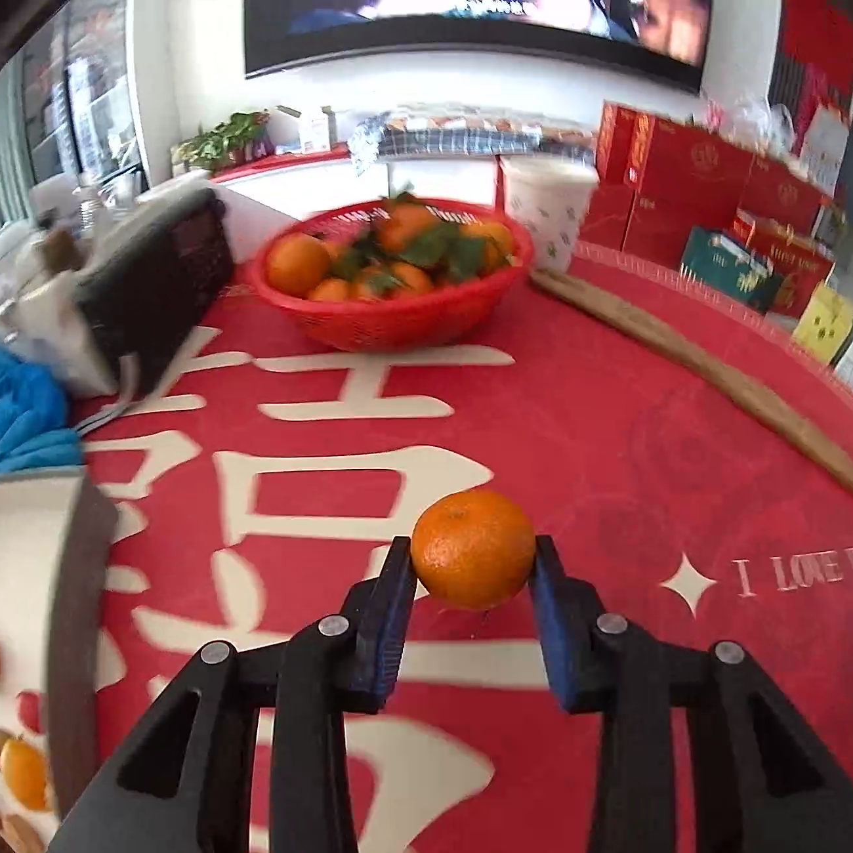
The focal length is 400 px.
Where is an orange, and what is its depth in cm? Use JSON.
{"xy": [474, 540], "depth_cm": 10.2}
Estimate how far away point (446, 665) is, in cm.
12.4
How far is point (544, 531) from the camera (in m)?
0.158
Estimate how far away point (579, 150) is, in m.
1.094
